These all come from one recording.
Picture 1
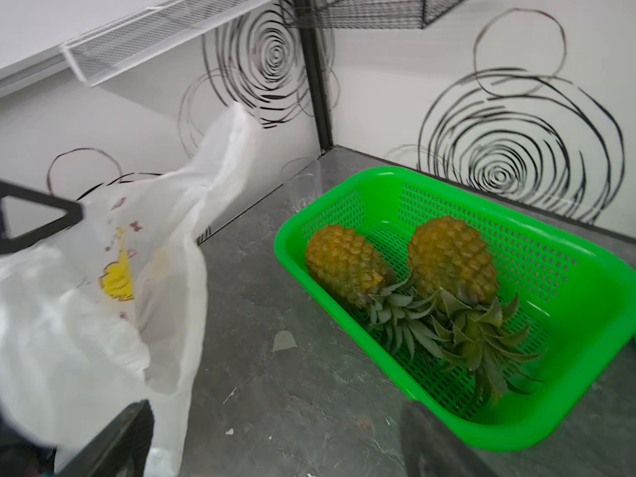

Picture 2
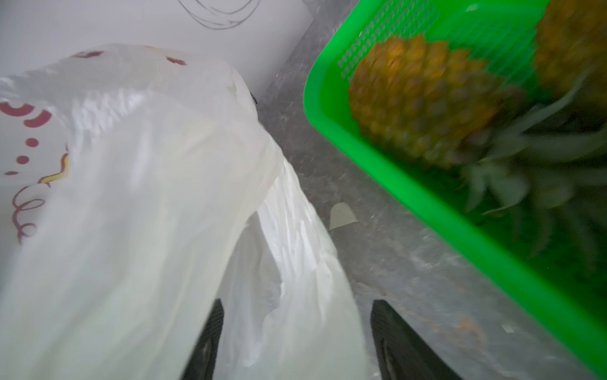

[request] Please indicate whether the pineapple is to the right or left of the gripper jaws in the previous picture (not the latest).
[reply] right
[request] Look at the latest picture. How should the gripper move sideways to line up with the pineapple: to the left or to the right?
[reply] right
